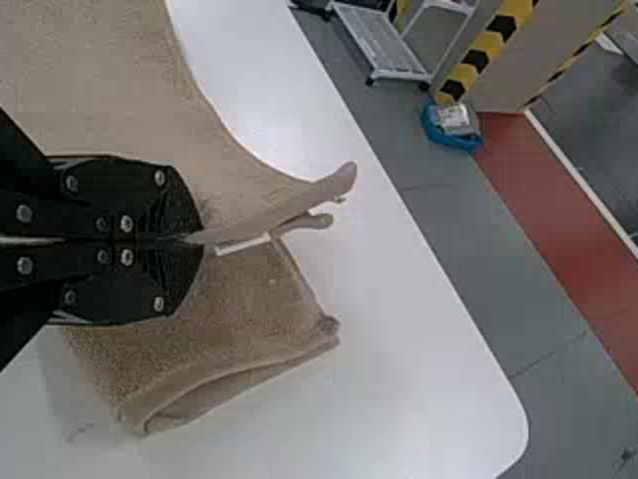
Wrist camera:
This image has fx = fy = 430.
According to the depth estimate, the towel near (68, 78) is 0.359 metres from the camera.
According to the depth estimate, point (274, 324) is 0.312 metres from the camera.
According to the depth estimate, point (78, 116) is 0.341 metres from the camera.
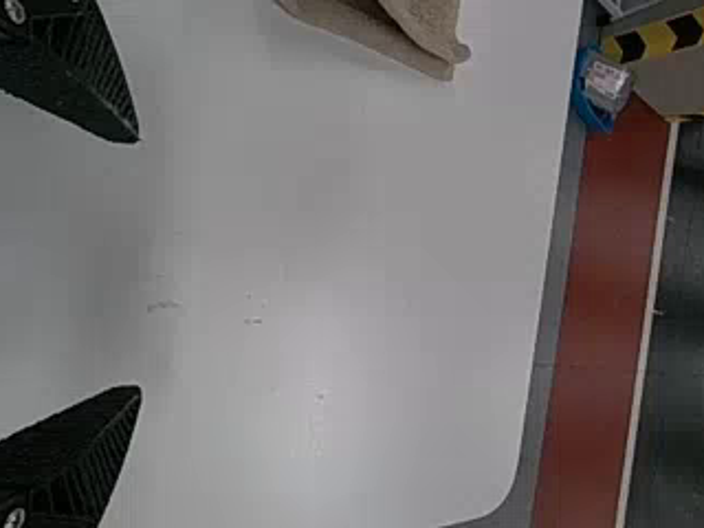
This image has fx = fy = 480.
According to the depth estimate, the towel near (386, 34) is 0.278 metres from the camera.
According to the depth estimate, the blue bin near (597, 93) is 1.906 metres from the camera.
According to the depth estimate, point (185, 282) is 0.226 metres from the camera.
